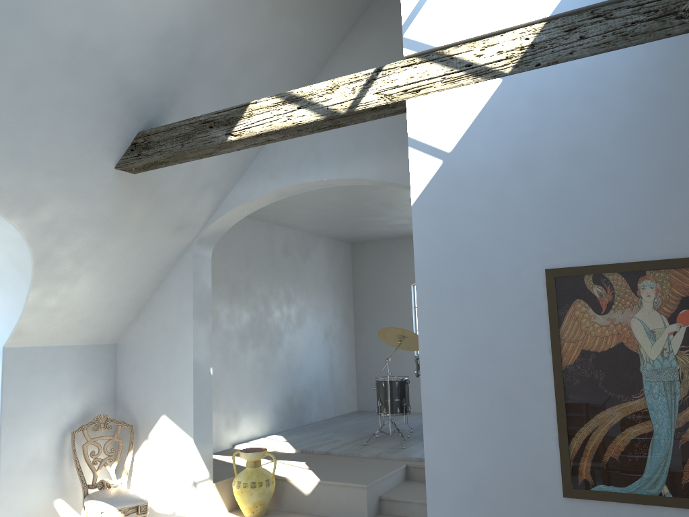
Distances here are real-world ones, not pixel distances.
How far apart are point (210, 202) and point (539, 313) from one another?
11.3 feet

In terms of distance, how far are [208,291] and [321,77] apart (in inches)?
89.8

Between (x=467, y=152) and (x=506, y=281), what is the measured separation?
0.70 meters

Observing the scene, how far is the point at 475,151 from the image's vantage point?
122 inches

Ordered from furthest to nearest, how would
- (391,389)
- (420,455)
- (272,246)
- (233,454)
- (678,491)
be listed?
(272,246)
(391,389)
(420,455)
(233,454)
(678,491)

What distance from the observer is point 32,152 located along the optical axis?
390 centimetres

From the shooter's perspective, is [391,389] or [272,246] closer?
[391,389]

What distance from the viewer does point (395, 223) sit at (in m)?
8.93

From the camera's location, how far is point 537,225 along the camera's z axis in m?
2.90

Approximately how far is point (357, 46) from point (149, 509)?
4.61 metres

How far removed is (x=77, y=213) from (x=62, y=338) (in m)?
1.52

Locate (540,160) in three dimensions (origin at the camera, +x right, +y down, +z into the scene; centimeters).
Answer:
(96, -48, 292)

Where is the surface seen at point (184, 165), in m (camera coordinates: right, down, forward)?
(-1.31, -0.76, 4.89)

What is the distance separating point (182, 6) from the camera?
152 inches

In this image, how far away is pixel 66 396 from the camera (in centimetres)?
548

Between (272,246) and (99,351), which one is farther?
(272,246)

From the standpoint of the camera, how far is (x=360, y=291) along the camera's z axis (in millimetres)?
10559

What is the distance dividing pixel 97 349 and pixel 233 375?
2.11 meters

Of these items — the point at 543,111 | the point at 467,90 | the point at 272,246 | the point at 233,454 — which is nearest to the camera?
the point at 543,111

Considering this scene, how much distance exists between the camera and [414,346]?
753 cm

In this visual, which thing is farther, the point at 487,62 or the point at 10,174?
the point at 10,174

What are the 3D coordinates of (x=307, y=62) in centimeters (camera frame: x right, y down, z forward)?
(-31, -163, 496)

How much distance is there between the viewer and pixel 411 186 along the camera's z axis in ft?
10.6
